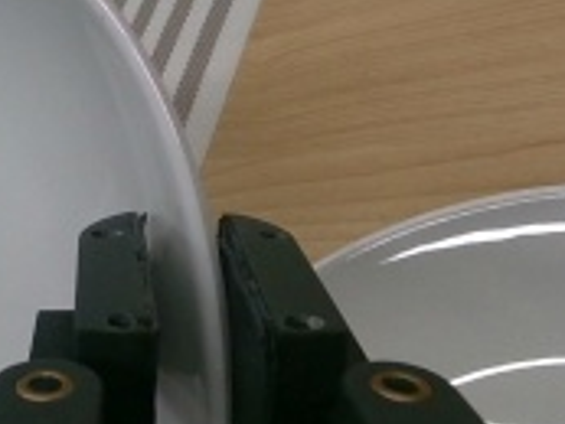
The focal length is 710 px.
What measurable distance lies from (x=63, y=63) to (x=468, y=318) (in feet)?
0.349

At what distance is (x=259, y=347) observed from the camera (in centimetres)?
7.6

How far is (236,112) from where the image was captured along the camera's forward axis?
268 millimetres

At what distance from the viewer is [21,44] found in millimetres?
134

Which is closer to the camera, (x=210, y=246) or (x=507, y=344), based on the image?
(x=210, y=246)

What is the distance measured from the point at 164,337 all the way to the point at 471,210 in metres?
0.102

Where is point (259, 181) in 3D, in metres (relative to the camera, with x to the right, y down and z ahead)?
(-0.008, -0.010, 0.243)

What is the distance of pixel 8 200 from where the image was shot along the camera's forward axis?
141mm

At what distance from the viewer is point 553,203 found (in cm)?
17.0

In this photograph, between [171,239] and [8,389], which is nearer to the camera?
[8,389]

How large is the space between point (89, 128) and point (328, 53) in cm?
15.8

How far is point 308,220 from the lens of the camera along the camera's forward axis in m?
0.225

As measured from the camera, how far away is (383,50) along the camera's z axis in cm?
25.8

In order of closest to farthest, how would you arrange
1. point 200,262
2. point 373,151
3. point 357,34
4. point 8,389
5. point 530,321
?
1. point 8,389
2. point 200,262
3. point 530,321
4. point 373,151
5. point 357,34

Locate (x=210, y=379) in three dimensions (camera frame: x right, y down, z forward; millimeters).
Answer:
(-9, 20, 85)

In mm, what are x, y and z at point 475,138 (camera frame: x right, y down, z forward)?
(53, -21, 220)

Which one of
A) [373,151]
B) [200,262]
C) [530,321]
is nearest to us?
[200,262]

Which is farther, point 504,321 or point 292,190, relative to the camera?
point 292,190

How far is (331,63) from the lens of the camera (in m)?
0.264

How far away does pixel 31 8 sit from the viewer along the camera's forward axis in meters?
0.128
